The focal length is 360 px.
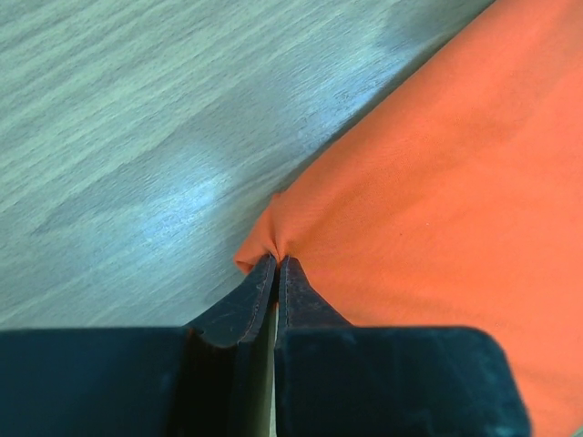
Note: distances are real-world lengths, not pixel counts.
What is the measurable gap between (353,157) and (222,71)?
75 millimetres

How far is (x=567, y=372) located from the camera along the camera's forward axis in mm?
207

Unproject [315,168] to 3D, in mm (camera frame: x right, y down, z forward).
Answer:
(10, -26, 166)

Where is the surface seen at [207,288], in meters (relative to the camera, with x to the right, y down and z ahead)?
(-0.045, 0.033, 0.184)

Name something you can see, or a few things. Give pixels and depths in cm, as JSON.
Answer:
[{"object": "orange cloth", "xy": [428, 182], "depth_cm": 17.6}]

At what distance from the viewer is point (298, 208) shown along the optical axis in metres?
0.159

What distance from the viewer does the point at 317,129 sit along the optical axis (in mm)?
179

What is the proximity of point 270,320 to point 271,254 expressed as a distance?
0.201 ft

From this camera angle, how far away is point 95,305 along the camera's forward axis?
17.8cm

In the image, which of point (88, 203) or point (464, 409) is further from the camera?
point (88, 203)

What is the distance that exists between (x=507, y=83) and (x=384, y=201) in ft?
0.269

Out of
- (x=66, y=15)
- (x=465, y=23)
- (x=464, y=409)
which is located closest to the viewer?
(x=464, y=409)

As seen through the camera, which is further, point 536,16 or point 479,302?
point 479,302

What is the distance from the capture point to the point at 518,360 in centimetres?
20.2

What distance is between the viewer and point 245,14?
0.550 ft

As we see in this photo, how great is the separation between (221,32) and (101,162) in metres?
0.084

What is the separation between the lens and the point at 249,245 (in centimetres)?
15.9

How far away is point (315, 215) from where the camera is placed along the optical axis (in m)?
0.162
